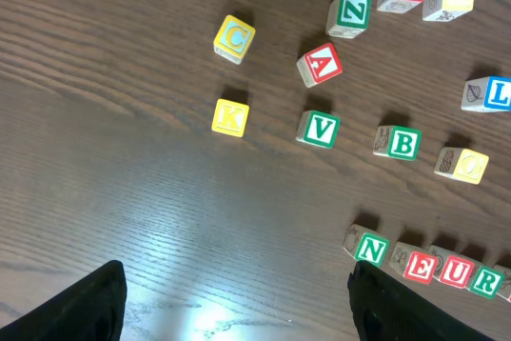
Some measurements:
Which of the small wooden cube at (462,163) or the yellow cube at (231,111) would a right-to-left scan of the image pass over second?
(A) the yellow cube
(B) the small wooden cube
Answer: (A) the yellow cube
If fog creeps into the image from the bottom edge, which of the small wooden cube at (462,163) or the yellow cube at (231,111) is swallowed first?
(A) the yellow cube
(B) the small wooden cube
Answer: (B) the small wooden cube
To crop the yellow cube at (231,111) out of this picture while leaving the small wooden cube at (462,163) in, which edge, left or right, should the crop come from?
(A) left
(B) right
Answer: (A) left
